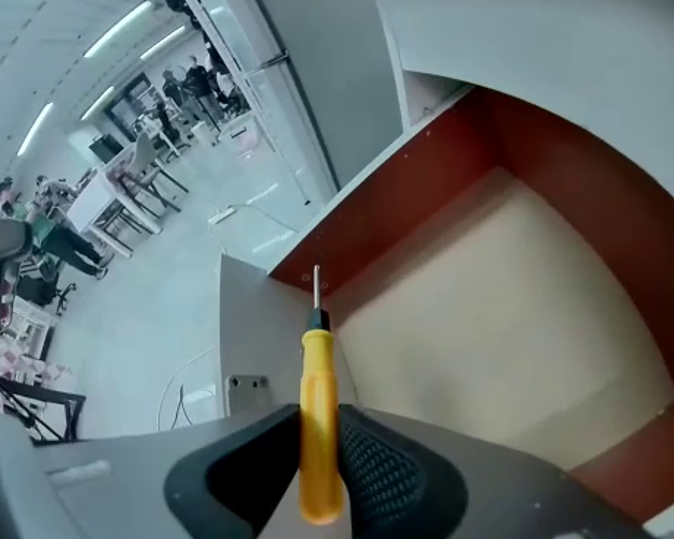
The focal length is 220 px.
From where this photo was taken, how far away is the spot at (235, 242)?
129.4 cm.
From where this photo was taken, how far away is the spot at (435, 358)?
19.2 cm.
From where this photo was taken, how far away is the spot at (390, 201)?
21.2 cm.
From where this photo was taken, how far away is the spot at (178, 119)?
349.7 cm.
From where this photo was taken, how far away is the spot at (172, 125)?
351.9 cm.
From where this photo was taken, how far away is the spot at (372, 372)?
22.5 cm.
